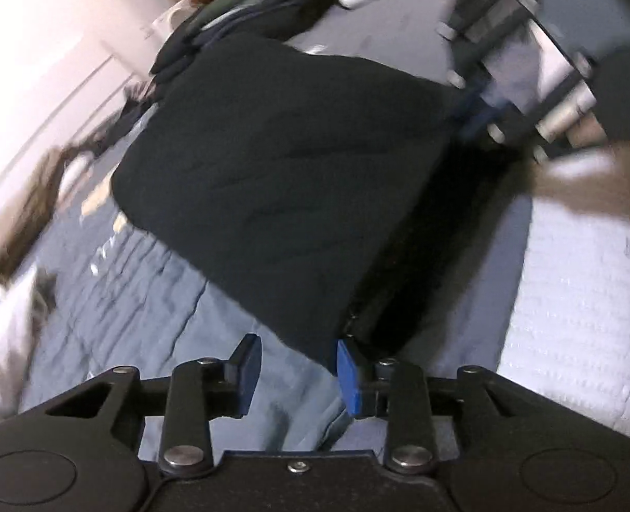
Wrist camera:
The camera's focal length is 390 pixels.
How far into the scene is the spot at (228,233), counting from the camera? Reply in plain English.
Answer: The depth of the spot at (228,233) is 20.7cm.
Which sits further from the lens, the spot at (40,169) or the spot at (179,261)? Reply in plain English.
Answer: Measured from the camera, the farther of the spot at (179,261) and the spot at (40,169) is the spot at (40,169).
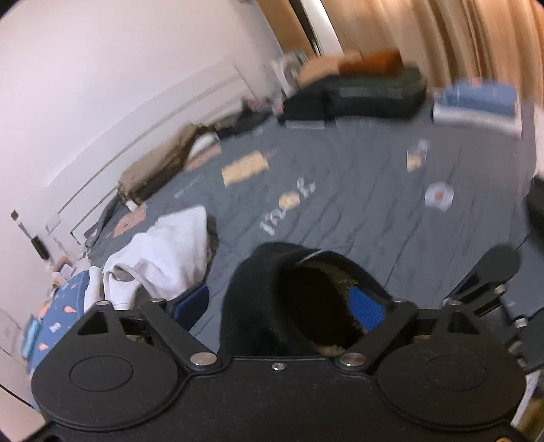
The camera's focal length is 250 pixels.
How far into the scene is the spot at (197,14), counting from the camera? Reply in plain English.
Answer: The depth of the spot at (197,14) is 139.5cm.
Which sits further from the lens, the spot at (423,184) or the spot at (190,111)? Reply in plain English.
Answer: Measured from the camera, the farther of the spot at (190,111) and the spot at (423,184) is the spot at (190,111).
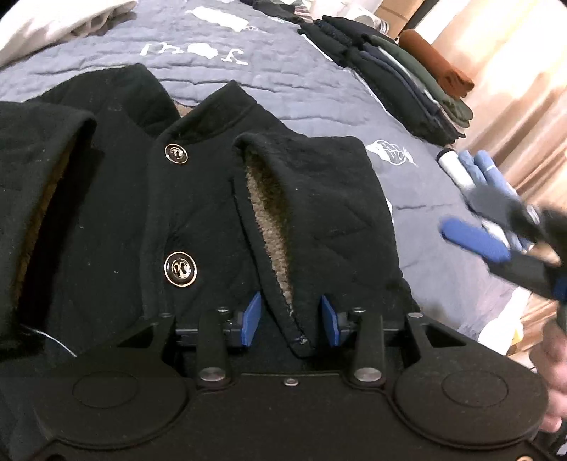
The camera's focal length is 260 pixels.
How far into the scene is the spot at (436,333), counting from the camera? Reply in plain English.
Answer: The depth of the spot at (436,333) is 8.0cm.
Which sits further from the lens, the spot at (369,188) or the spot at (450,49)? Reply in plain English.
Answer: Measured from the camera, the farther of the spot at (450,49) and the spot at (369,188) is the spot at (450,49).
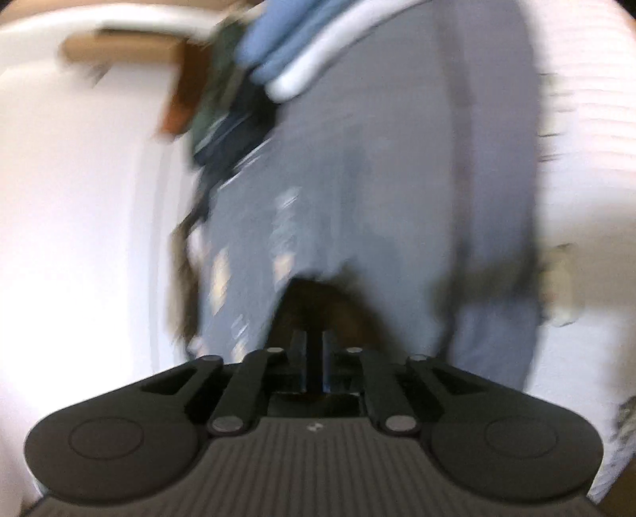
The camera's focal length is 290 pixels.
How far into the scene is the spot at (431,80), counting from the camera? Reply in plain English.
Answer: The depth of the spot at (431,80) is 16.3cm.
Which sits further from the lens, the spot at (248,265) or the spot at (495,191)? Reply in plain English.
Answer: Measured from the camera, the farther of the spot at (495,191) and the spot at (248,265) is the spot at (248,265).
